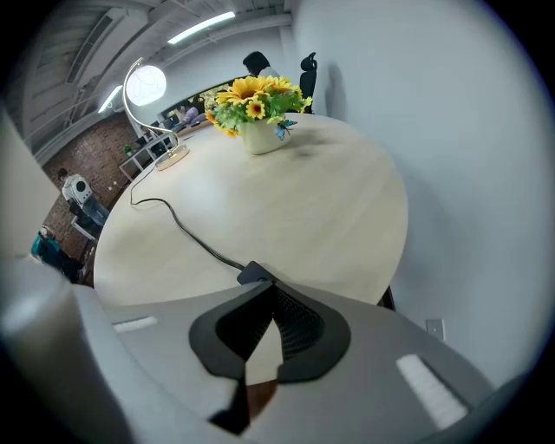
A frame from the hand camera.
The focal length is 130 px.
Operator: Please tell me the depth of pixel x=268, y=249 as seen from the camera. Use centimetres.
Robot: Close to 12.9 cm.
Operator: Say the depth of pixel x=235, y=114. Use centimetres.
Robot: Maybe 20.7 cm.
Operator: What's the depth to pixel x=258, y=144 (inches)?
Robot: Estimated at 10.2 in.
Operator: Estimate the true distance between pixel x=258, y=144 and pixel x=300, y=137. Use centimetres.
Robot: Roughly 11.4 cm in a straight line.
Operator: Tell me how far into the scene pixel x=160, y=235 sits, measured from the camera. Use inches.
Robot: 6.4 in, roughly.
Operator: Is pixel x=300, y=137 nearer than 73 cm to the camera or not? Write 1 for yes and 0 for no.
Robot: 1
